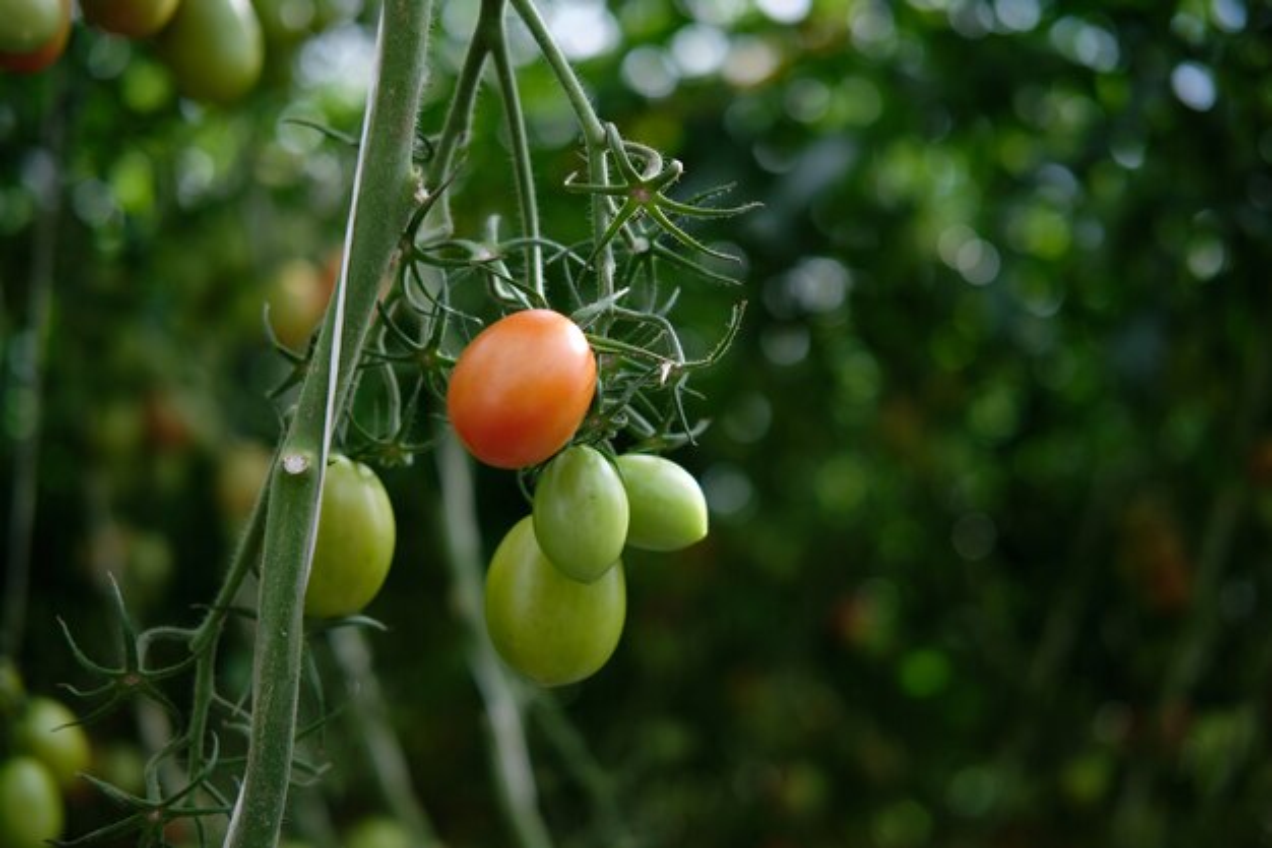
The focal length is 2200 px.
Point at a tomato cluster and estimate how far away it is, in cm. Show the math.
Pixel: (569, 497)
Opposite edges: (525, 314), (594, 672)
Apparent size = sqrt((594 - 525)^2 + (672 - 314)^2) = 365 px
Physical size ≈ 9.4 cm
Depth = focal length * physical size / apparent size = 2200 * 9.4 / 365 = 56.7 cm
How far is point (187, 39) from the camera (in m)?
0.760
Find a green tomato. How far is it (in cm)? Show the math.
Pixel: (549, 613)
Opposite edges: (494, 556), (604, 663)
Apparent size = sqrt((604 - 494)^2 + (663 - 556)^2) = 153 px
Physical size ≈ 4.2 cm
Depth = focal length * physical size / apparent size = 2200 * 4.2 / 153 = 60.4 cm
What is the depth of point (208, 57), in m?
0.764
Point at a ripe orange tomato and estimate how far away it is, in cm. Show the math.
Pixel: (523, 389)
Opposite edges: (476, 456), (567, 318)
Apparent size = sqrt((567 - 476)^2 + (456 - 318)^2) = 165 px
Physical size ≈ 4.1 cm
Depth = focal length * physical size / apparent size = 2200 * 4.1 / 165 = 54.7 cm
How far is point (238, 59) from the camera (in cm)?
77.0
